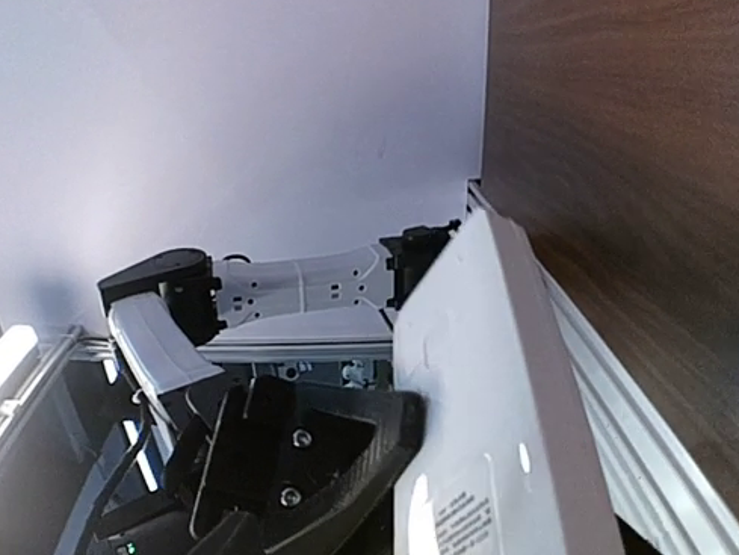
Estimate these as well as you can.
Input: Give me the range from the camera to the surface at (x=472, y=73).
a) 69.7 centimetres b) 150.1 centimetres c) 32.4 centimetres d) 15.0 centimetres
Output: a
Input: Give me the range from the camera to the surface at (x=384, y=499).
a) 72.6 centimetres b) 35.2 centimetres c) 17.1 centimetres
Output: c
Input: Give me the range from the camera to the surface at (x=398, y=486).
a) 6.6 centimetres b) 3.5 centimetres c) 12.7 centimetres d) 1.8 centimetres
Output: c
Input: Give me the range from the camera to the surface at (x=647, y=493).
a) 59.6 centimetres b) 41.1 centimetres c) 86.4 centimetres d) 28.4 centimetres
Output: d
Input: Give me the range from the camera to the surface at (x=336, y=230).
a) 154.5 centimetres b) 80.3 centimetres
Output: b
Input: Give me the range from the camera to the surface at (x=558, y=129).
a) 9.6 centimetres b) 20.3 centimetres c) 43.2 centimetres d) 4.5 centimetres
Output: c
